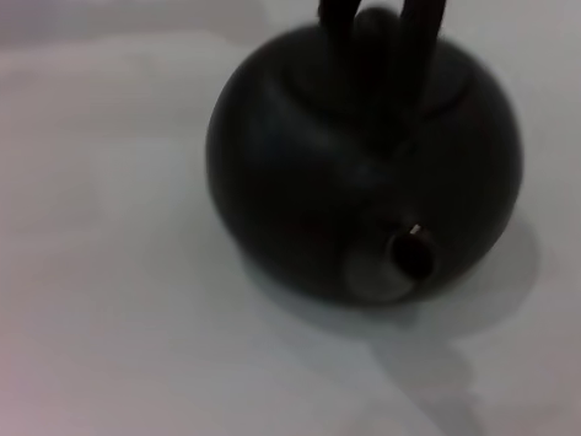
farther of the surface at column 9, row 129 and the surface at column 100, row 307	surface at column 9, row 129
farther of the teapot at column 359, row 172 and the spout at column 408, row 257	teapot
farther of the surface at column 526, row 241 and the surface at column 489, row 128	surface at column 526, row 241
the surface at column 528, row 280 distance from the spout at column 408, row 257 (inches)	5.1
